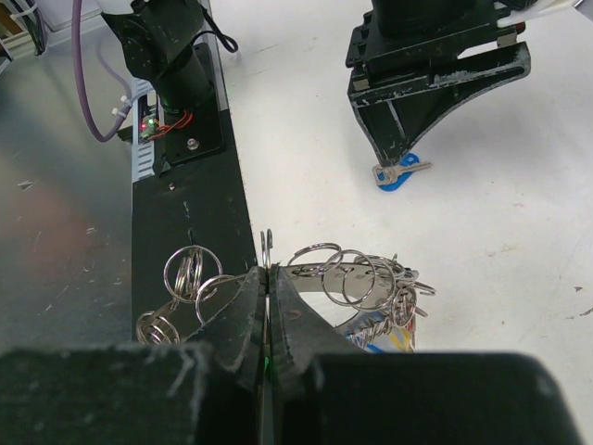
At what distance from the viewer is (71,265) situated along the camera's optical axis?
408 mm

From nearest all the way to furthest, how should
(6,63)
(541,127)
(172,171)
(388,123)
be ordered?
(388,123), (541,127), (172,171), (6,63)

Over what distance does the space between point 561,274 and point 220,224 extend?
29.0cm

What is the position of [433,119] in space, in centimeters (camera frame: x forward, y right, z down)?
(27.6, 9.2, -7.0)

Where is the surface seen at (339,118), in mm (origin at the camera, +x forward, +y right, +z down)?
(434, 45, -112)

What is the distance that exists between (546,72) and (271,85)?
286mm

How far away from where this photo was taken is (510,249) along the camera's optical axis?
32.6 cm

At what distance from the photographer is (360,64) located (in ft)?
0.816

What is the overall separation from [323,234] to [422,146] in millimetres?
130

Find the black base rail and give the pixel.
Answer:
(189, 185)

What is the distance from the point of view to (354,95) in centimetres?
25.4

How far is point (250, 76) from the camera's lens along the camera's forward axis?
1.633ft

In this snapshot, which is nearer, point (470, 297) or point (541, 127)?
point (470, 297)

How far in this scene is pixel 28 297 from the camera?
0.400 m

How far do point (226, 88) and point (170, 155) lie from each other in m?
0.116

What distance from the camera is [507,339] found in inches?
11.60

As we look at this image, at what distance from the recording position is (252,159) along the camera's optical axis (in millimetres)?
429

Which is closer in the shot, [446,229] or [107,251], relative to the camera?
[446,229]

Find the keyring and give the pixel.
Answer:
(342, 273)
